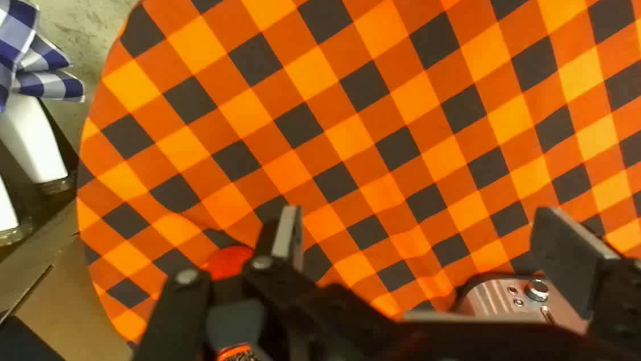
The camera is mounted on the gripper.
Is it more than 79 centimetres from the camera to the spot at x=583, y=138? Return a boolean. False
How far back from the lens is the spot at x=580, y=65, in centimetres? That's 42.1 centimetres.
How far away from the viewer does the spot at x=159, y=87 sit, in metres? That's 0.436 metres.
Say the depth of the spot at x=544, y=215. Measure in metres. Around 0.149 metres.
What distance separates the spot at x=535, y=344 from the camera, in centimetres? I'd say 8.9 centimetres.
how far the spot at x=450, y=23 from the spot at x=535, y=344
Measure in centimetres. Straight line: 37.6 centimetres.
